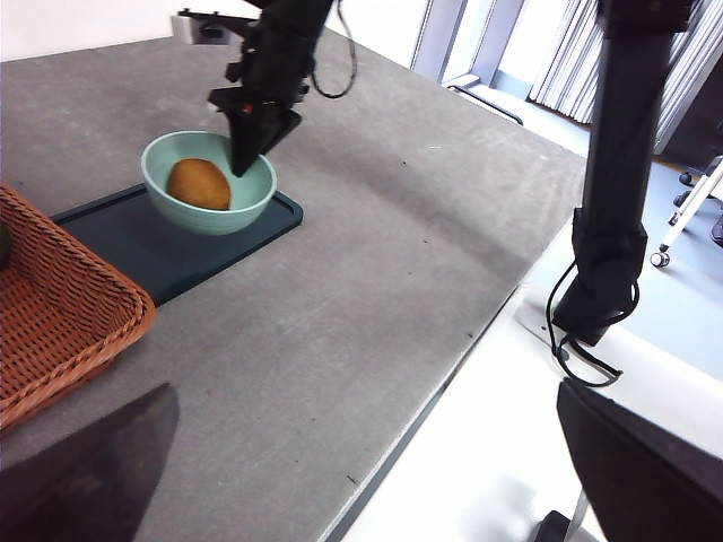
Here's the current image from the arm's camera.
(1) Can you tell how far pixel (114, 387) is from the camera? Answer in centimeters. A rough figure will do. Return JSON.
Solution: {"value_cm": 42}
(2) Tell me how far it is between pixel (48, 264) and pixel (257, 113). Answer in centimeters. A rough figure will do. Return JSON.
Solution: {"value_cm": 23}
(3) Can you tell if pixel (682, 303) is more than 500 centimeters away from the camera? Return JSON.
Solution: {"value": false}
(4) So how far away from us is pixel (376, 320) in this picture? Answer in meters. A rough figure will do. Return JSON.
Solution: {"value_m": 0.55}
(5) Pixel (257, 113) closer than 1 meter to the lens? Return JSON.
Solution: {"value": true}
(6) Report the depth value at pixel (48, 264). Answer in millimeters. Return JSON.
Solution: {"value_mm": 449}
